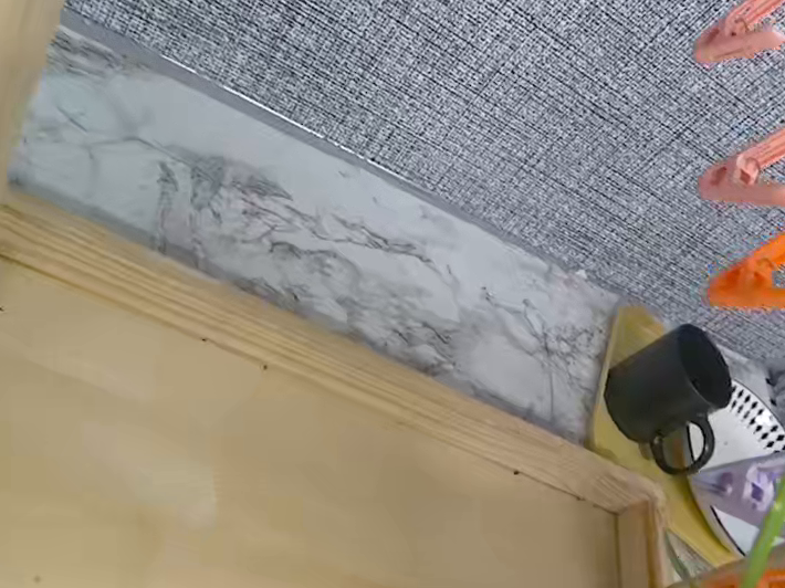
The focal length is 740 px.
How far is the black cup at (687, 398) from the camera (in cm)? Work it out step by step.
Physical size: about 11.2 cm
Opposite edges: (626, 435), (729, 373)
Apparent size = sqrt((729 - 626)^2 + (435 - 373)^2) = 120 px
Distance from the camera = focal length * physical size / apparent size = 740 * 11.2 / 120 = 69.1 cm
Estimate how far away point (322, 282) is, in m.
0.594
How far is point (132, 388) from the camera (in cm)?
45.9
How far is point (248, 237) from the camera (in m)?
0.571
